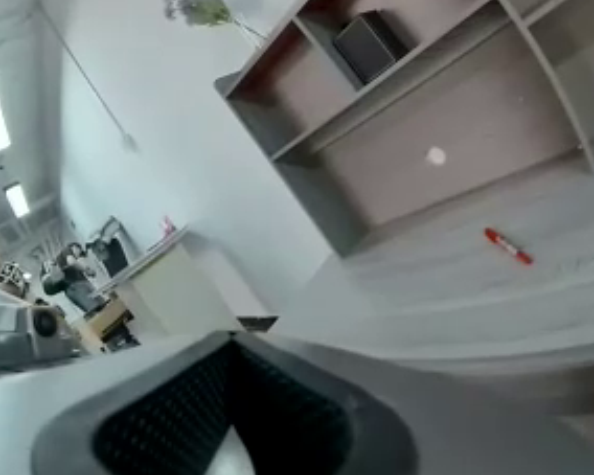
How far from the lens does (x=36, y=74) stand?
70.83 inches

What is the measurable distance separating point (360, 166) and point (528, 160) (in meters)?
0.35

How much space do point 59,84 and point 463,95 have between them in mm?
2346

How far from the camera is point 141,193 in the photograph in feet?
5.54

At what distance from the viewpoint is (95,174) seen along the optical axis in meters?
2.06

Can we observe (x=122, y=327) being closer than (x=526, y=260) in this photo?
No

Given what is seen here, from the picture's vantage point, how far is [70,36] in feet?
4.06

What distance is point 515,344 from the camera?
31.7 cm

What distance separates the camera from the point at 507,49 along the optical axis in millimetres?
442

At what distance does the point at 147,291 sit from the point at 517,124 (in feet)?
4.09

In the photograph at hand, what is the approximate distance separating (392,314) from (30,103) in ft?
10.49

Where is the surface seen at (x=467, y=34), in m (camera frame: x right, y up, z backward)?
(0.292, 0.315, -0.441)

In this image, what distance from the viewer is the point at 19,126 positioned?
2.22m

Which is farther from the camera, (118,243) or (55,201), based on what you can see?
(55,201)

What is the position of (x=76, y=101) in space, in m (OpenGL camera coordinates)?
(-1.395, 0.846, -1.603)

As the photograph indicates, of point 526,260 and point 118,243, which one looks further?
point 118,243

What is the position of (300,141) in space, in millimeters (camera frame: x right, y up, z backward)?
(10, 205, -668)

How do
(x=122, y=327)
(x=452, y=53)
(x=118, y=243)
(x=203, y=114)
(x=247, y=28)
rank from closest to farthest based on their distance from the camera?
(x=452, y=53), (x=247, y=28), (x=203, y=114), (x=122, y=327), (x=118, y=243)

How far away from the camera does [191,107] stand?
1017mm

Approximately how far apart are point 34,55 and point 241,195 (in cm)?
213.1

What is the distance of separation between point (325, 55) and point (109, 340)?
1.69 meters

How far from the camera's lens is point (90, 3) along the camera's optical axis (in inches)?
38.71

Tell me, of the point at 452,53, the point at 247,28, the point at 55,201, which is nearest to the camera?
the point at 452,53
